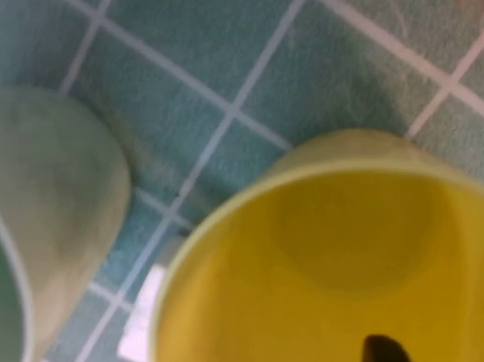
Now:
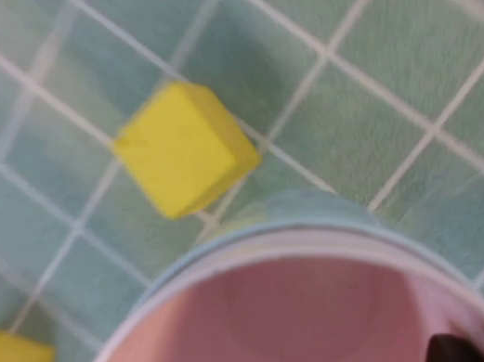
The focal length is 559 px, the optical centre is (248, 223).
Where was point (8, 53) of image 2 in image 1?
out of view
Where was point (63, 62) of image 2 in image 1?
out of view
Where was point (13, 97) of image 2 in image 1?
out of view
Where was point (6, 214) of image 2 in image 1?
out of view
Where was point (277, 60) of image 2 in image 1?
out of view
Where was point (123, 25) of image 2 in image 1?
out of view
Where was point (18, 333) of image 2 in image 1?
out of view
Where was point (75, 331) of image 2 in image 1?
out of view
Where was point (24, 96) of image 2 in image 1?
out of view
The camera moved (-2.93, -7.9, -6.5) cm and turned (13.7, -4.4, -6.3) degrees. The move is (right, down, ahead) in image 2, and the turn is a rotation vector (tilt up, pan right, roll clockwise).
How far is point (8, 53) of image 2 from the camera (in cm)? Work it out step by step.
In image 1: out of view, so can't triangulate
Depth ≈ 27.8 cm
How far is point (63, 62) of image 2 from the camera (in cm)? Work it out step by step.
In image 1: out of view, so can't triangulate
Depth ≈ 27.2 cm
